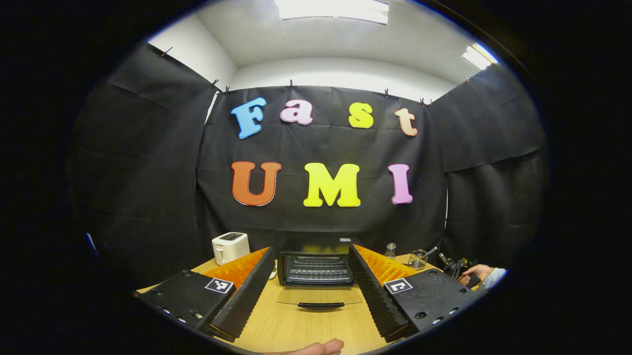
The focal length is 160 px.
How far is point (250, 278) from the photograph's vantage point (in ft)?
0.26

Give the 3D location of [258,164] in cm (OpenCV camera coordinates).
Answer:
(-34.0, -10.8, 93.0)

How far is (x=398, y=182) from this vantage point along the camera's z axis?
890 mm

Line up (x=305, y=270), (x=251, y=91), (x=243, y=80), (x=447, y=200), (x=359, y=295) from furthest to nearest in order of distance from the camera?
(x=243, y=80) → (x=251, y=91) → (x=447, y=200) → (x=305, y=270) → (x=359, y=295)

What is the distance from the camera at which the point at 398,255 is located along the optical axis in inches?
31.18

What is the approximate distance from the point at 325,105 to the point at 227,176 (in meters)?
0.86

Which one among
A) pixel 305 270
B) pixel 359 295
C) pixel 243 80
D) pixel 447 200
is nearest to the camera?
pixel 359 295

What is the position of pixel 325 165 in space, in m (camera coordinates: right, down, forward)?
(0.070, -0.099, 0.948)

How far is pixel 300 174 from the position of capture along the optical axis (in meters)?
0.93

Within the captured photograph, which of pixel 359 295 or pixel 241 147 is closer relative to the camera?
pixel 359 295

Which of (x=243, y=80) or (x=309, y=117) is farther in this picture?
(x=243, y=80)

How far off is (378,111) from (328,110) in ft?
1.26

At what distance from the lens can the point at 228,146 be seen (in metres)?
0.91

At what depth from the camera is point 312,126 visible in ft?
3.23

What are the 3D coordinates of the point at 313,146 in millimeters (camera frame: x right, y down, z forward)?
(-2, -242, 967)

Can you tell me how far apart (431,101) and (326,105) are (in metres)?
1.04

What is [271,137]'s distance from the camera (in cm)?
95.7

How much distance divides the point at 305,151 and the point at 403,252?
38.34 inches

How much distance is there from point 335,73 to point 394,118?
0.79 metres

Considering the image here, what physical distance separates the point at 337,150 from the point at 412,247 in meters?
0.88

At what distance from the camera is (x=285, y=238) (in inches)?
33.43

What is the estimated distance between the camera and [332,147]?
0.97 m

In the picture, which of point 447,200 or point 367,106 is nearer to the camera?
point 447,200
